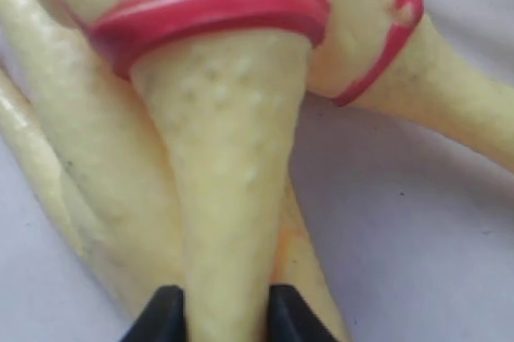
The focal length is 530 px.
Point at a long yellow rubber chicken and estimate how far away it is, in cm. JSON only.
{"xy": [170, 58], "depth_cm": 9.5}
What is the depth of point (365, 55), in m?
0.168
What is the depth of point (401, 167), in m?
0.228
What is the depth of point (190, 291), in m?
0.104
